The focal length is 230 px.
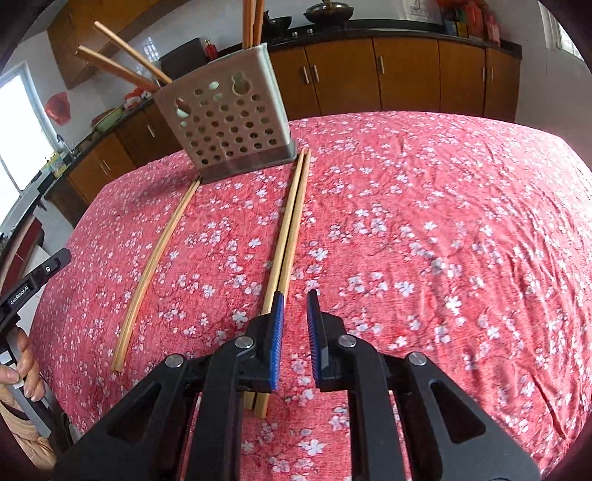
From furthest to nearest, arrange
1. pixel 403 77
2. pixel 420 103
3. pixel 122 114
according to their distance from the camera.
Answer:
pixel 122 114 → pixel 420 103 → pixel 403 77

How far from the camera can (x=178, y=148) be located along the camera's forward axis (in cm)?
142.9

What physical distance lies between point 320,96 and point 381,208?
49.84 inches

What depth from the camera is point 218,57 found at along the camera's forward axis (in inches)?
50.69

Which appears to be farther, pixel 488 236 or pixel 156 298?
pixel 156 298

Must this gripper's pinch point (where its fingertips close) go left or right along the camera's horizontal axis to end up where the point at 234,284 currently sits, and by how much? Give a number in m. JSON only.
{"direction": "left", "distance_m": 0.049}

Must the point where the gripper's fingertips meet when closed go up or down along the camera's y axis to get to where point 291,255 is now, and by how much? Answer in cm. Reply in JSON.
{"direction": "up", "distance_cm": 2.5}

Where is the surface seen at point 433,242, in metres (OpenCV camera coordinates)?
(0.104, 0.001, 0.151)

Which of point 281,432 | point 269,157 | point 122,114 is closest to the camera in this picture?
point 281,432

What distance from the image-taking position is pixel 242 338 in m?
0.078

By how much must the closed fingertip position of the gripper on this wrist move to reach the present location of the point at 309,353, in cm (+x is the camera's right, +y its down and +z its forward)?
(0.8, 3.2, -0.2)

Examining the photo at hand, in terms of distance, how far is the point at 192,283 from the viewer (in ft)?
0.597

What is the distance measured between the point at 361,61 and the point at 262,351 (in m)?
1.402

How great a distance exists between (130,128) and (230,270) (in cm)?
183.0

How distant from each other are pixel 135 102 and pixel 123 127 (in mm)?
415

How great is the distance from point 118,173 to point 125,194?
1.481m

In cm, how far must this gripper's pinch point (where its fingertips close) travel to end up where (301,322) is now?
2.1

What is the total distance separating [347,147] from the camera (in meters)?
0.258

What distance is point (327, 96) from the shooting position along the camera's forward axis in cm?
114.2

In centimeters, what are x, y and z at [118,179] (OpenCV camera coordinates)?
(-47.4, -16.3, 45.9)

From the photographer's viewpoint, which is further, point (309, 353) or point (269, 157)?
point (269, 157)

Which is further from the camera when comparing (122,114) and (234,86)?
(122,114)

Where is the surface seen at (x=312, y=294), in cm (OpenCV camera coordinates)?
(0.8, 2.7, 11.3)

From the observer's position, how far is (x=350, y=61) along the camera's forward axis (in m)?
0.952

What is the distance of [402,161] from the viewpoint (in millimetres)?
221

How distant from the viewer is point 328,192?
213 millimetres

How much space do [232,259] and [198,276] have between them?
0.117 feet
